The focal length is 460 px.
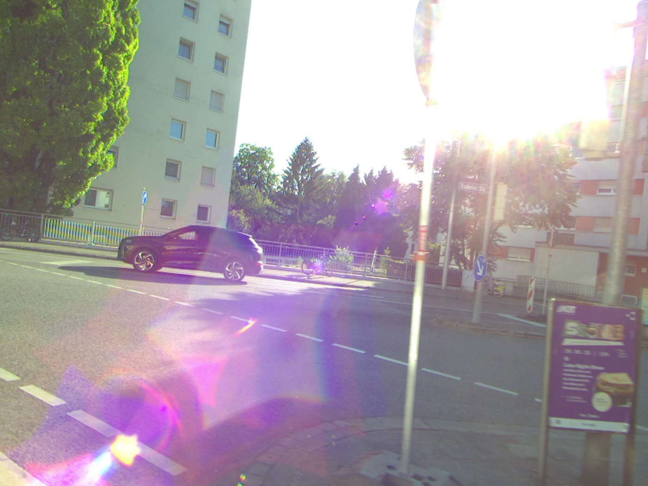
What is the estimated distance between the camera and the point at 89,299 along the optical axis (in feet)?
26.3

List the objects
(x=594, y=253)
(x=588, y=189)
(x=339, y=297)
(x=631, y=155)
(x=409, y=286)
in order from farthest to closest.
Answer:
(x=588, y=189) > (x=594, y=253) > (x=409, y=286) > (x=339, y=297) > (x=631, y=155)

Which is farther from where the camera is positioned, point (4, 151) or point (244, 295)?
point (4, 151)

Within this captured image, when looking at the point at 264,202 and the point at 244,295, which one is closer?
the point at 244,295

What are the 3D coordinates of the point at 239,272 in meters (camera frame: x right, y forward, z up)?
(-2.69, 14.62, -0.90)

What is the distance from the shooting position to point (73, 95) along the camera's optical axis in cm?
1958

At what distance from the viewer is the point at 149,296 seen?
30.1ft

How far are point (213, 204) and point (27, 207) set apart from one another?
575 inches

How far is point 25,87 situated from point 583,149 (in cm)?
2155

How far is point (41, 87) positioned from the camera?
744 inches

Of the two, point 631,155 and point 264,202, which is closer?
point 631,155

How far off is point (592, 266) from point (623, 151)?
34.5 metres

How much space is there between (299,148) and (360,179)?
14518 mm

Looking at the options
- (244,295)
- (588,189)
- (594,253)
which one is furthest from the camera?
(588,189)

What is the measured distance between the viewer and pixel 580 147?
3.55 m

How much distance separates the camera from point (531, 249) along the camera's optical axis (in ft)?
125

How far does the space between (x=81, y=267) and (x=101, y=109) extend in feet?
32.6

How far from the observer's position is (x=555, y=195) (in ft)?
74.0

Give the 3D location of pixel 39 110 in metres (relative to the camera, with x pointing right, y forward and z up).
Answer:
(-11.53, 18.76, 5.17)

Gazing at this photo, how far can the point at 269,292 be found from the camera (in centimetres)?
1272

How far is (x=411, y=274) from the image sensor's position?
2450 cm

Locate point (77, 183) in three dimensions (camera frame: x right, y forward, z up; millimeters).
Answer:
(-11557, 21707, 2695)

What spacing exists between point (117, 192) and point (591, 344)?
31.3 m
